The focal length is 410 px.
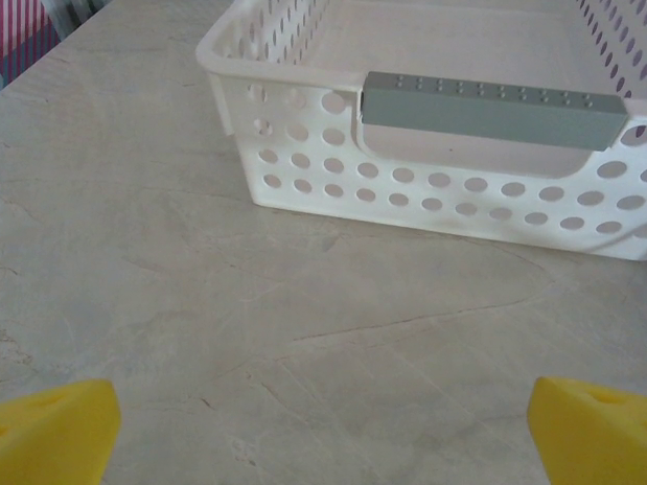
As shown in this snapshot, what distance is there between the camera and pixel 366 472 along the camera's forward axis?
0.135 meters

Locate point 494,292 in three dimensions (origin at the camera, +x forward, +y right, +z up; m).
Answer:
(0.179, 0.075, -0.022)

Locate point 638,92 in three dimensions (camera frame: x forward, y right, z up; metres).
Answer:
(0.224, 0.171, 0.082)

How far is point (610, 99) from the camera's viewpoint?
0.409 feet

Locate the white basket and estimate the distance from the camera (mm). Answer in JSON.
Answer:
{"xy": [303, 172], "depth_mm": 180}

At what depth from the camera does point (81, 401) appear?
80 mm

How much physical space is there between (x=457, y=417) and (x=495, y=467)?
0.74 inches

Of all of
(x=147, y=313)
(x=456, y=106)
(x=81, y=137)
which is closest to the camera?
(x=456, y=106)

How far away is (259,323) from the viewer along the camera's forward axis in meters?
0.171

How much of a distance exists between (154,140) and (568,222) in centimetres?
22.8

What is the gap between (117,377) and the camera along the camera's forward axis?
0.513 feet

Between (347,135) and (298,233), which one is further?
(298,233)

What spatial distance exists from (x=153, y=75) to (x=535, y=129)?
272 millimetres

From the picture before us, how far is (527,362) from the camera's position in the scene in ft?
0.520

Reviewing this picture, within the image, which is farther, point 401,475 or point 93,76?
point 93,76

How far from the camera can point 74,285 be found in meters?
0.184

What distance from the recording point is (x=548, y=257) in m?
0.190

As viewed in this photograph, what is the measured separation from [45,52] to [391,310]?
0.427m
